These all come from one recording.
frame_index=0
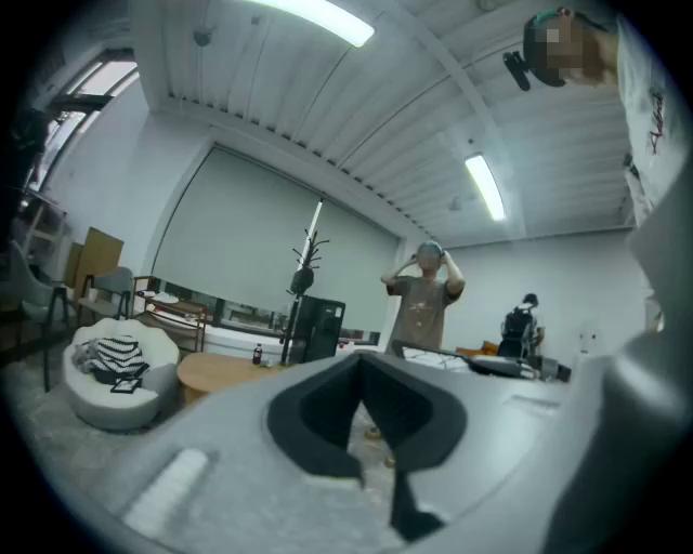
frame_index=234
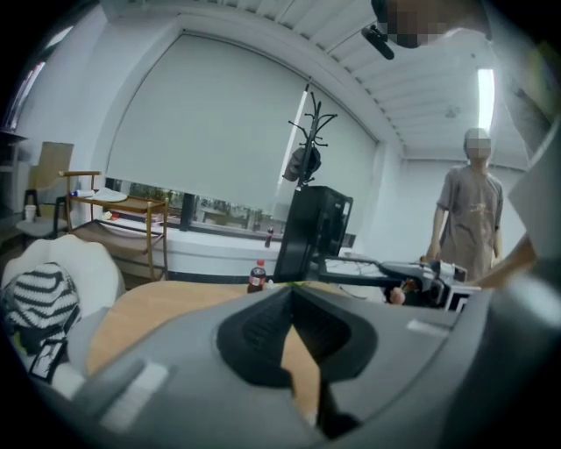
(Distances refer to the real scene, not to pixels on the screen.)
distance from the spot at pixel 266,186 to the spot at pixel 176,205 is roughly 0.89 m
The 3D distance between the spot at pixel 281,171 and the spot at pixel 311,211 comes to 0.62 m.
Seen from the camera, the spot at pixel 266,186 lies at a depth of 1.30 m.
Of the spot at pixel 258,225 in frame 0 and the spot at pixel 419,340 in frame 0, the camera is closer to the spot at pixel 419,340 in frame 0.
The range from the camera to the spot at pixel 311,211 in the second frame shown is 0.98 m.
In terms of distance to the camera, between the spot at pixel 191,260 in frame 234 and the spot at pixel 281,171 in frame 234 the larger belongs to the spot at pixel 281,171 in frame 234.
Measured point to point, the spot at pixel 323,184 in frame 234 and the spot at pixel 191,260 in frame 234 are 1.62 m apart.
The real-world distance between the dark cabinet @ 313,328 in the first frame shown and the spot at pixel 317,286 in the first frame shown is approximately 0.76 m.
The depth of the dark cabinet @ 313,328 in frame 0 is 1.58 m.
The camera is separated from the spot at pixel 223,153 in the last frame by 1.04 m.
